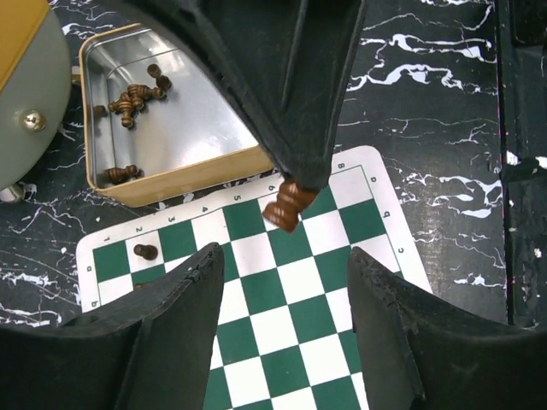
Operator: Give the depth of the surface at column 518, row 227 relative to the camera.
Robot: around 13.0 inches
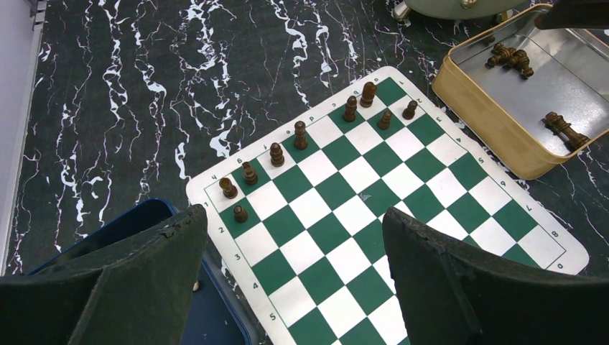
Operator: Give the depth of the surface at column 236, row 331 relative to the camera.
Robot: around 12.3 inches
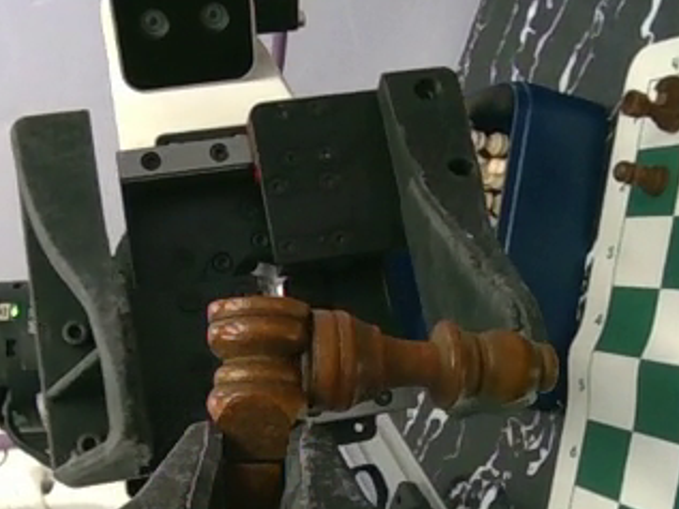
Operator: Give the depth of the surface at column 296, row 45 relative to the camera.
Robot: around 28.9 inches
